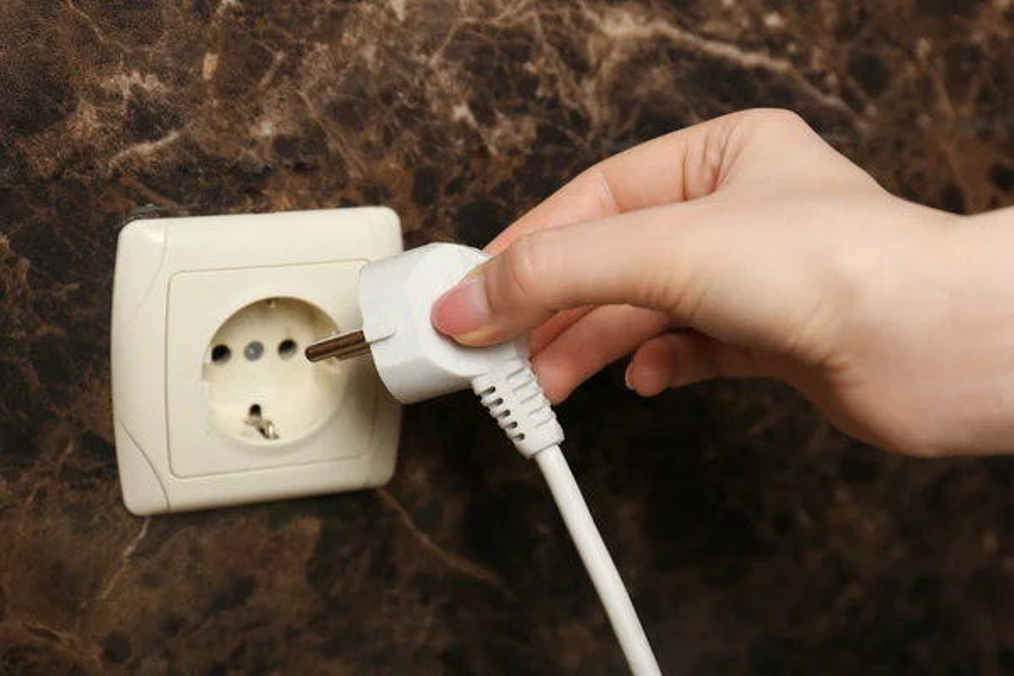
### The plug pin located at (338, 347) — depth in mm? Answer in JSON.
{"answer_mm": 380}

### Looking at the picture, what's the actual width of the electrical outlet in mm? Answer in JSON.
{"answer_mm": 81}

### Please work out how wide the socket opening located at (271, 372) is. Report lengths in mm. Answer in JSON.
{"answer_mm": 41}

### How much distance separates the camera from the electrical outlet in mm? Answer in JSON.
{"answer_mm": 407}

